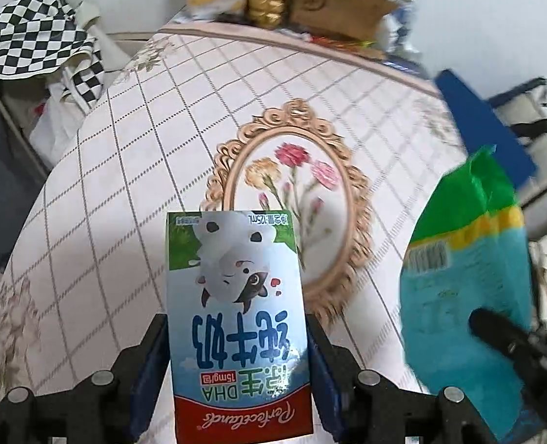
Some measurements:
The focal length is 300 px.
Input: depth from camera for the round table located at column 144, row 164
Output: 40.5 cm or so.
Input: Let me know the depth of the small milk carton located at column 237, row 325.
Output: It's about 9.8 cm away.
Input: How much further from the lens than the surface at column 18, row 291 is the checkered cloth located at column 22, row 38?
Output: I'd say 28.4 cm.
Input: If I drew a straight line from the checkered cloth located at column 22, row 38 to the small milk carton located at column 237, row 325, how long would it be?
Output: 107.1 cm or so.
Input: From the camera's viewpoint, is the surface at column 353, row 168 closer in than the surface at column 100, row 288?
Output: No
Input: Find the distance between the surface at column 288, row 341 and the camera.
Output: 9.9 cm.
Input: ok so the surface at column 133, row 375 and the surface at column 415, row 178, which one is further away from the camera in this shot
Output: I'd go with the surface at column 415, row 178.
